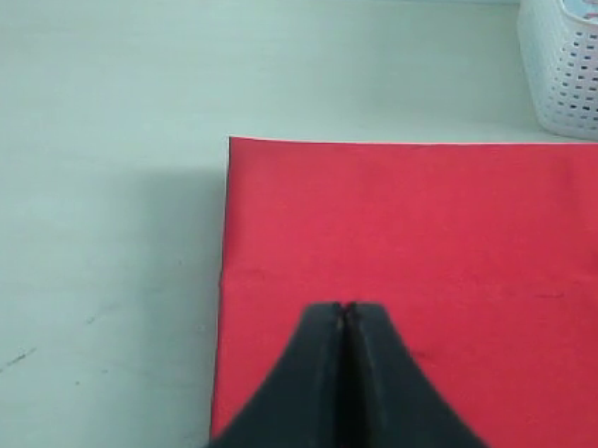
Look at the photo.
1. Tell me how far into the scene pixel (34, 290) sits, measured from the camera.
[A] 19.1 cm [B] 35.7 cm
[B]
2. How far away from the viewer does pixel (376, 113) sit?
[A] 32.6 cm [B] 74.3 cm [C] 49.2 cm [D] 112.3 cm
[C]
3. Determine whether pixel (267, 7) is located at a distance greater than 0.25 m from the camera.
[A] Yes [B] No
[A]
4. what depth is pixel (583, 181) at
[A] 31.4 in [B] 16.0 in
[B]
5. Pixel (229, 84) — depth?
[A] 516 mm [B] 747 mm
[A]
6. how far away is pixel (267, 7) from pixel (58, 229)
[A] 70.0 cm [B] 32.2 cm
[B]
